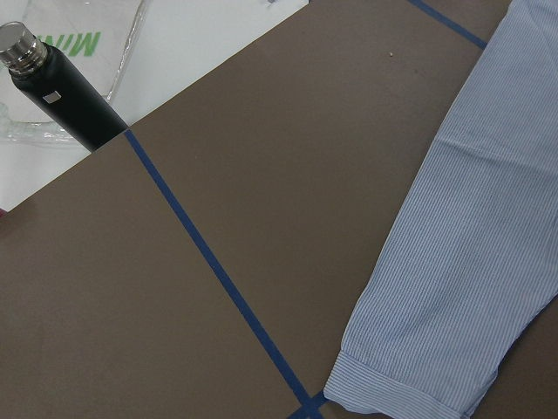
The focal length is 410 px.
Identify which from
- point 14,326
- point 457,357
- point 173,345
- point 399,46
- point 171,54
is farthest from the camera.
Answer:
point 171,54

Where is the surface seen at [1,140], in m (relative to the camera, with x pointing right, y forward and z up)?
(-0.497, 0.722, 0.128)

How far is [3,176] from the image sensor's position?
0.682 metres

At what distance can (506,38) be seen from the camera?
469mm

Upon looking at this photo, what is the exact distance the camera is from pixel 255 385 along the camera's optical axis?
1.219 ft

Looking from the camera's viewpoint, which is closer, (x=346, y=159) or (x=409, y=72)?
(x=346, y=159)

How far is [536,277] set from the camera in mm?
363

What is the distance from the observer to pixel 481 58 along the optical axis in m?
0.467

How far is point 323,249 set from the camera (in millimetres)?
412

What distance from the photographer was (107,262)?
45.4 cm

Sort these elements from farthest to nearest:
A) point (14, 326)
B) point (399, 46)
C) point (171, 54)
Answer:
point (171, 54), point (399, 46), point (14, 326)

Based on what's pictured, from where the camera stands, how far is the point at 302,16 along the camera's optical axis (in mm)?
553

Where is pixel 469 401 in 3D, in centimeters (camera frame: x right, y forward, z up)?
(15.7, 33.4, -15.7)

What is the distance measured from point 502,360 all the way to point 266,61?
1.402 ft

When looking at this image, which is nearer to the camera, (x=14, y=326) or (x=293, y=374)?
(x=293, y=374)

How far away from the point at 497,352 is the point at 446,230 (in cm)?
11.5

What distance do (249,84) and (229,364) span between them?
338mm

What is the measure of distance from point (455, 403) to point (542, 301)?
118mm

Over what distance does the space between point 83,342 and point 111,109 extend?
34.8 centimetres

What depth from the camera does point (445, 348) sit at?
354 mm

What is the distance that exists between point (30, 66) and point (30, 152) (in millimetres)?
245

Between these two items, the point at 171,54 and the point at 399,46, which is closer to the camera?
the point at 399,46

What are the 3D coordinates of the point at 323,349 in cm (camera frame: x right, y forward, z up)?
(4.1, 37.3, -12.7)
